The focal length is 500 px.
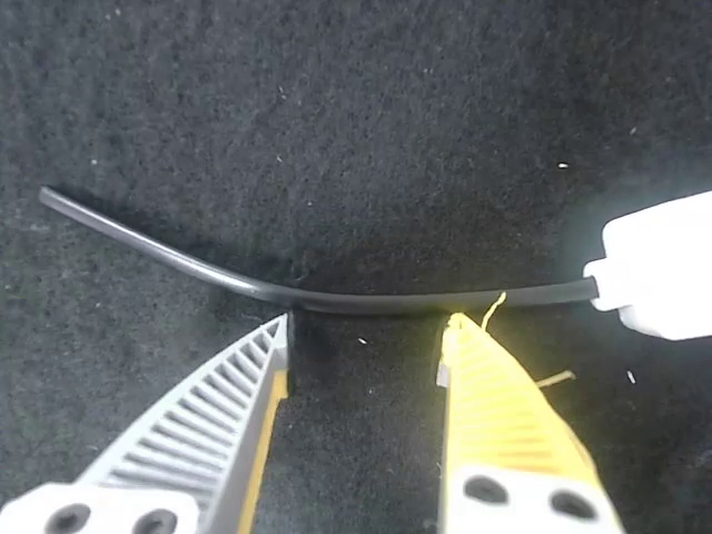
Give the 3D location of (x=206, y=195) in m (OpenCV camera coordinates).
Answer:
(-0.032, -0.015, 0.120)

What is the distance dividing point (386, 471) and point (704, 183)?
10.7 cm

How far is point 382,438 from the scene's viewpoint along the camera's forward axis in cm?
13.2

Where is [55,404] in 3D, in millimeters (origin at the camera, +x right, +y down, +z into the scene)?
(-73, 37, 129)

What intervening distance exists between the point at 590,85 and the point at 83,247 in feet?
0.413

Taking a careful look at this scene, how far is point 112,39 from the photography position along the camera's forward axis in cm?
11.4

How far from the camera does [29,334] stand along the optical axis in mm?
126

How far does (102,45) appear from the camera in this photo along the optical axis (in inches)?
4.49

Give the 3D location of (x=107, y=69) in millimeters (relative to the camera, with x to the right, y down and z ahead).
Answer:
(-53, -43, 115)

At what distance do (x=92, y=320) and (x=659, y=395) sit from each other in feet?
0.476

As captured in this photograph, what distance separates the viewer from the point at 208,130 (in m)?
0.118

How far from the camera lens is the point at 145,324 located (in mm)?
126

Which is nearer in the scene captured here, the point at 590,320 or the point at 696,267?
the point at 696,267

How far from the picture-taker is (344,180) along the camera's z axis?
0.121 m

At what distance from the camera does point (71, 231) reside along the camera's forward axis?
0.121 metres

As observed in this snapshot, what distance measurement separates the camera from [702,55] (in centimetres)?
11.8

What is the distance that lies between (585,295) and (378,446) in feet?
0.211

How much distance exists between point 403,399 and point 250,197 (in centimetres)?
6.4

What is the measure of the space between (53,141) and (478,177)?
0.100 meters

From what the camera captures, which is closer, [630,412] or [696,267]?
[696,267]

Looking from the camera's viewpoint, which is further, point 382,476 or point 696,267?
point 382,476
